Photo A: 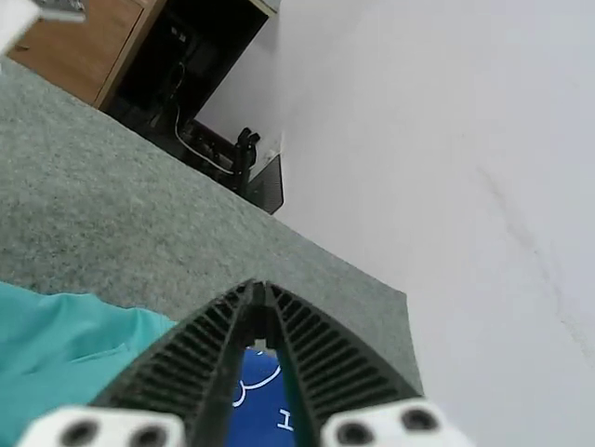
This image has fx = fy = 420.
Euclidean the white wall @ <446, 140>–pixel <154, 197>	63.0 centimeters
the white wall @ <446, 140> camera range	88.3 centimeters
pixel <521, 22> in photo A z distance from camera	83.5 centimeters
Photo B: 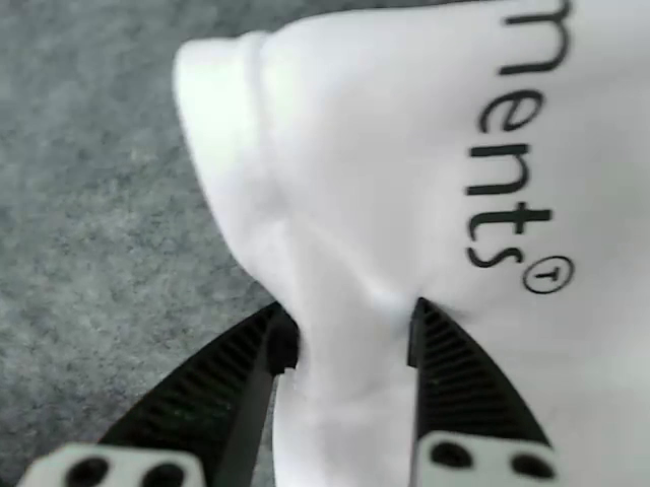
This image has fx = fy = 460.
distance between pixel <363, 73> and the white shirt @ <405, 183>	2.8 centimeters
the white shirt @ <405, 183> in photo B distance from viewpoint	11.2 centimeters
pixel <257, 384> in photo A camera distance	41.7 centimeters
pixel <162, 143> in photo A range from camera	168.6 centimeters
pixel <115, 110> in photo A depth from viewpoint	163.8 centimeters
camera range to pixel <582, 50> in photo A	68.8 centimeters
